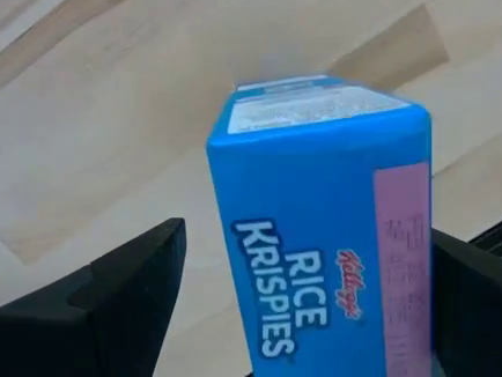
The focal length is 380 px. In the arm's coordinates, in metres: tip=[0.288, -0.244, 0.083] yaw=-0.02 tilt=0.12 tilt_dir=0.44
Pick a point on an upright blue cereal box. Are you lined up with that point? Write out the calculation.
Upright blue cereal box: at (323, 211)
Where the gripper would land: (296, 237)
Error right in the picture ≈ 0.000 m
Error up in the picture ≈ 0.020 m
Picture right, in the arm's axes = (cos(yaw), sin(yaw)) = (cos(-0.02), sin(-0.02)) = (1.000, -0.020)
Picture up, in the arm's axes = (-sin(yaw), cos(yaw)) = (0.020, 1.000)
Move = error right × picture right + error up × picture up = 0.000 × (1.000, -0.020) + 0.020 × (0.020, 1.000) = (0.000, 0.020) m
New position = tip + move = (0.288, -0.244) + (0.000, 0.020) = (0.288, -0.224) m
Distance to move = √(0.000² + 0.020²) = 0.02000 m
Lined up (within 0.02 m)? 0.02000 ≥ 0.02, so no
